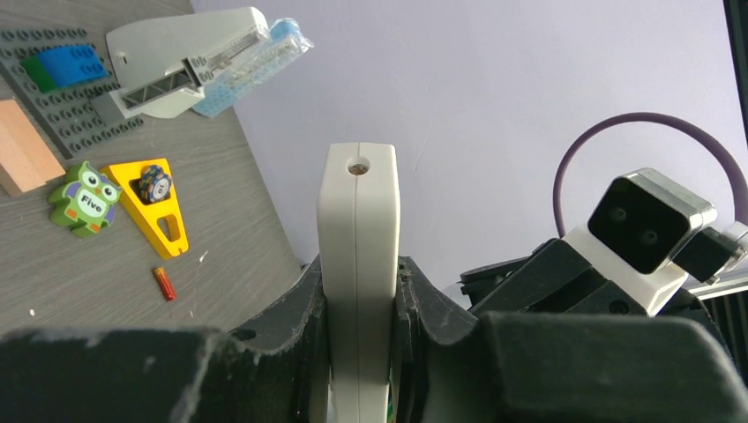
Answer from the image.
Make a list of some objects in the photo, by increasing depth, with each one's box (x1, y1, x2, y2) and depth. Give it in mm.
1. white plastic toy part: [318, 144, 400, 423]; 88 mm
2. wooden block: [0, 125, 46, 197]; 327 mm
3. wooden block: [0, 100, 65, 182]; 352 mm
4. green toy brick: [20, 57, 59, 93]; 364 mm
5. blue toy brick: [35, 45, 108, 87]; 372 mm
6. green owl toy: [48, 161, 122, 238]; 374 mm
7. gray lego baseplate: [0, 28, 144, 159]; 390 mm
8. yellow plastic tool: [101, 158, 189, 259]; 449 mm
9. orange battery: [153, 267, 176, 301]; 453 mm
10. white plastic toy part: [106, 7, 269, 118]; 485 mm
11. clear plastic package: [192, 19, 313, 117]; 592 mm

